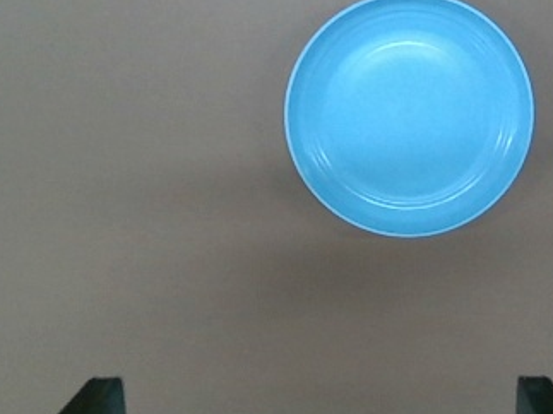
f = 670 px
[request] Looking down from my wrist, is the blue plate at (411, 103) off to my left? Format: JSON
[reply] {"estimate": false}
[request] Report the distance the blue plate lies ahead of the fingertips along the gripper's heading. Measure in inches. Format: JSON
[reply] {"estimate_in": 15.2}
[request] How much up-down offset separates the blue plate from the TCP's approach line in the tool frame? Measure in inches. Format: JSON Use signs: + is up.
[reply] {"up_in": 2.3}
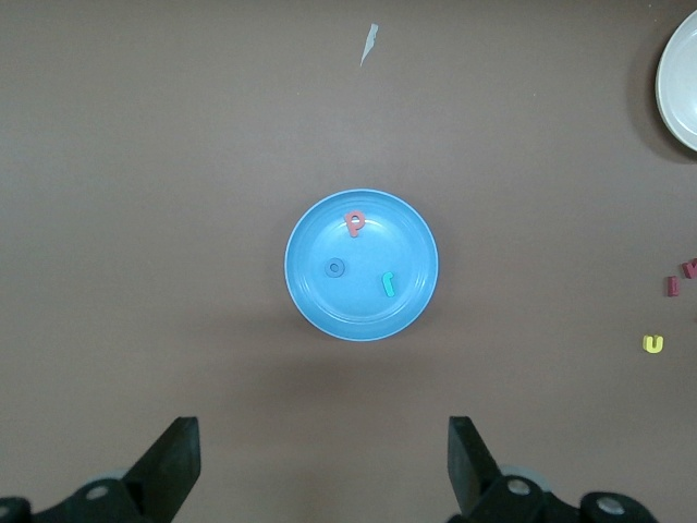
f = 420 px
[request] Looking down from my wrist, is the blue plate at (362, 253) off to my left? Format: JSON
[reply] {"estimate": false}
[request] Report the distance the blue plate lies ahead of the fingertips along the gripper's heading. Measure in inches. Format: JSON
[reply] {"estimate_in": 15.8}
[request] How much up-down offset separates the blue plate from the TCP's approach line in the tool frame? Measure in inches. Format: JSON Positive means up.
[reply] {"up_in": 1.7}
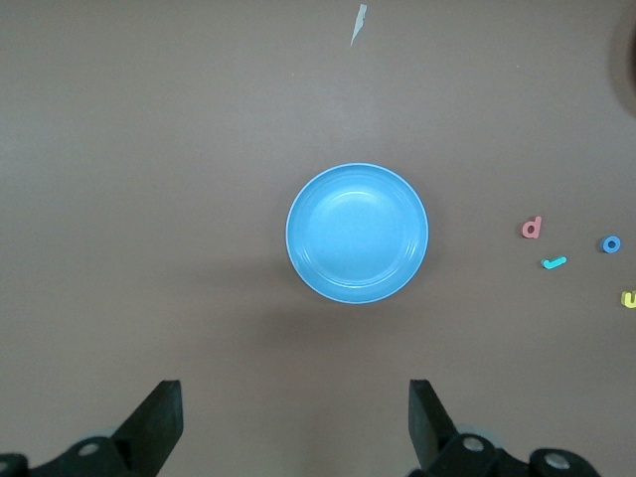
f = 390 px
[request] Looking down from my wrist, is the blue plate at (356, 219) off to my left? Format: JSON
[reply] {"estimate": false}
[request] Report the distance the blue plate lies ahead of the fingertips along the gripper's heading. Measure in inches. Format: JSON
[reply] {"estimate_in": 15.5}
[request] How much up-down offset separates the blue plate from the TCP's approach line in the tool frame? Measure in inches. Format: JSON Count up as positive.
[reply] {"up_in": 2.4}
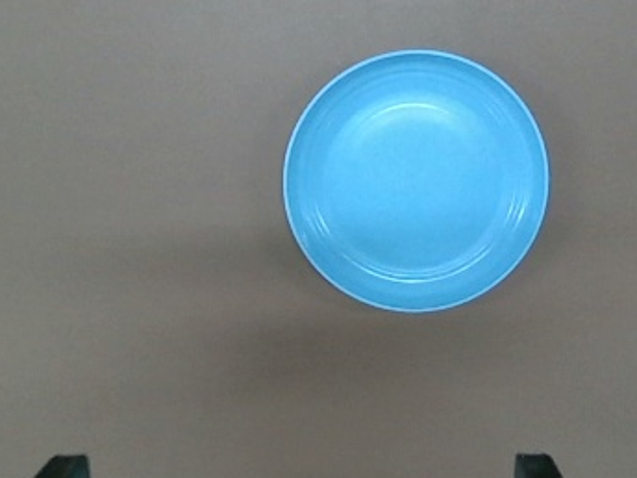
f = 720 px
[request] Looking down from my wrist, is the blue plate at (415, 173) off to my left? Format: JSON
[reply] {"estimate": false}
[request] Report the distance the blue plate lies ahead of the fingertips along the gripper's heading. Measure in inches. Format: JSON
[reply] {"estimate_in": 15.5}
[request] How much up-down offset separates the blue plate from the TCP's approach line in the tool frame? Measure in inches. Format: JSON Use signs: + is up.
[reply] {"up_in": 1.9}
